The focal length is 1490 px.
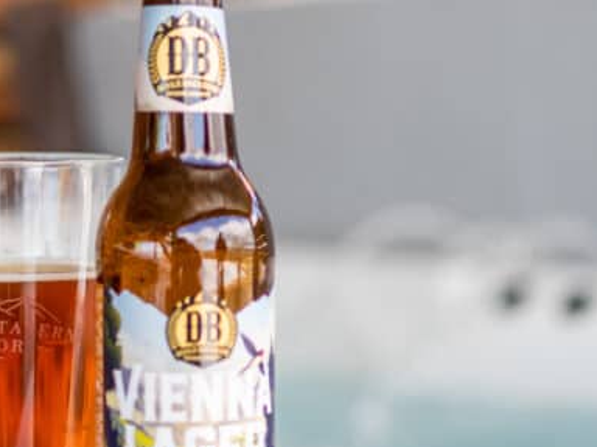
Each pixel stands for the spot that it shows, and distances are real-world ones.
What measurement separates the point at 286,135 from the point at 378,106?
0.86ft

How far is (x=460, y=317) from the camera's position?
2080 mm

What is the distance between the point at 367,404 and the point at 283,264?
1.24 ft

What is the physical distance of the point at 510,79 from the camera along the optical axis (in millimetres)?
2380

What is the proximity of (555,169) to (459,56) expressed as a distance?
0.82ft

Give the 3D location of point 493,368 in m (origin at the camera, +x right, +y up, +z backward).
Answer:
(0.27, -0.20, -2.01)

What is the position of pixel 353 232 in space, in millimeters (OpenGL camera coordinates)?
(102, -16, -2745)

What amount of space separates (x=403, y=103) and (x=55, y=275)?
6.30 ft

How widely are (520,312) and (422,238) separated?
613 mm

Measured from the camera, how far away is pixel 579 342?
6.32 feet

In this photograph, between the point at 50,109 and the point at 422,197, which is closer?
the point at 422,197

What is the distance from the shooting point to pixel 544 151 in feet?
7.78

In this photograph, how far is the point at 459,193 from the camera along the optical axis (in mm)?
2523

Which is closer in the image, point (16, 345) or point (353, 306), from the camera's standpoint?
point (16, 345)

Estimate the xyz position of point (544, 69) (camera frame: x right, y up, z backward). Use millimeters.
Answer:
(388, 244, -2317)

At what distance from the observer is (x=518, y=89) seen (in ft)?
7.79

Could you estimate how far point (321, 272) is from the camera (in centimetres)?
232

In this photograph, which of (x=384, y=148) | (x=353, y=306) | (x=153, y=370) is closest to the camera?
(x=153, y=370)

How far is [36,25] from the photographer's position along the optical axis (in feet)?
11.1

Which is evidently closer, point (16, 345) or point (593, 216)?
point (16, 345)

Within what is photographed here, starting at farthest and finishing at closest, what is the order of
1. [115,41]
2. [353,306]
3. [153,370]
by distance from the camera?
[115,41]
[353,306]
[153,370]

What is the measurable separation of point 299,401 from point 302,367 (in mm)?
132

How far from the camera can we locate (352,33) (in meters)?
2.62
